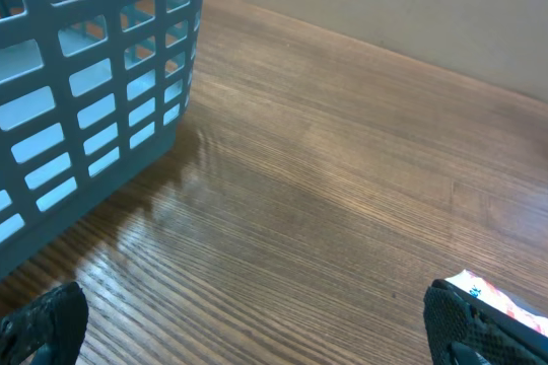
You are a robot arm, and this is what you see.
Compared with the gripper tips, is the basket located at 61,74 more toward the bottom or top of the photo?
top
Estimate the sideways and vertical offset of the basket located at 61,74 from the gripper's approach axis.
left 0.091 m / up 0.051 m
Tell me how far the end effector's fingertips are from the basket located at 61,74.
approx. 0.137 m
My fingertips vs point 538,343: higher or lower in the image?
higher
